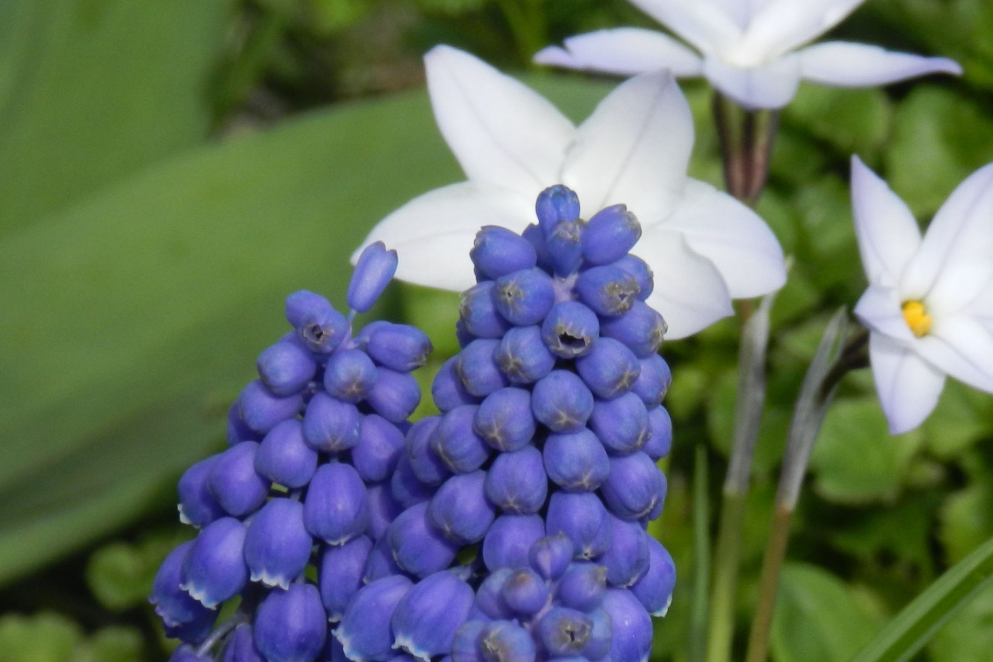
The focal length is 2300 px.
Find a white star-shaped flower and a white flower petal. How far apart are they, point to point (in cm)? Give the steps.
White star-shaped flower: pixel (601, 177), depth ≈ 22.2 cm
White flower petal: pixel (446, 231), depth ≈ 22.1 cm
Gap across the image ≈ 1.6 cm
Depth gap = 22.2 − 22.1 = 0.1 cm
Distance = √(gap across the image² + depth gap²) = √(1.6² + 0.1²) = 1.6 cm
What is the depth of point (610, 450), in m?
0.172
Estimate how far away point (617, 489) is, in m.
0.172
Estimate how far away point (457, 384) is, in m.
0.173
